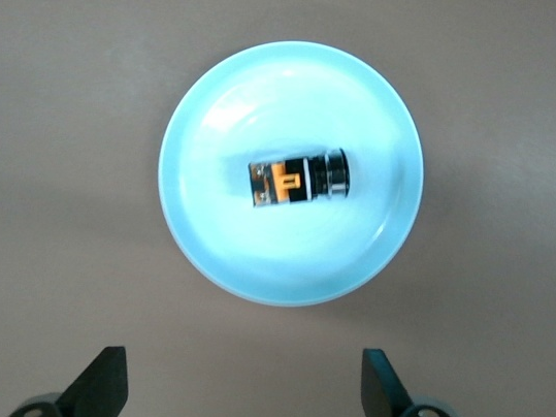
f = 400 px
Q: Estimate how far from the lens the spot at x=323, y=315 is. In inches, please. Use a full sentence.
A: The camera is separated from the spot at x=323, y=315 by 12.7 in.
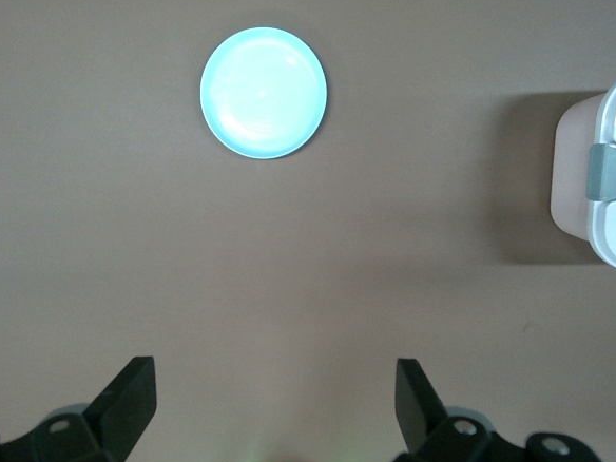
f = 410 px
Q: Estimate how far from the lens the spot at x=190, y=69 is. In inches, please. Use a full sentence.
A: The camera is separated from the spot at x=190, y=69 by 23.9 in.
